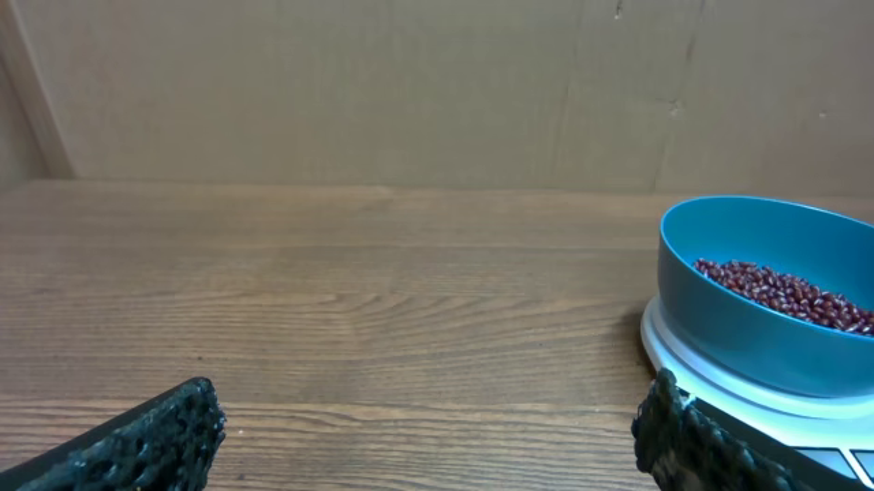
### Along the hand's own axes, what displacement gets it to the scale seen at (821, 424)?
It's 230 mm right, 140 mm down and 119 mm forward in the gripper's frame.

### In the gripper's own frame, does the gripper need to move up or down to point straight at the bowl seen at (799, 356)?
In the tool frame, pointing straight at the bowl seen at (799, 356) requires the gripper to move down.

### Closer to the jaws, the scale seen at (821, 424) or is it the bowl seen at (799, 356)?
My pick is the bowl.

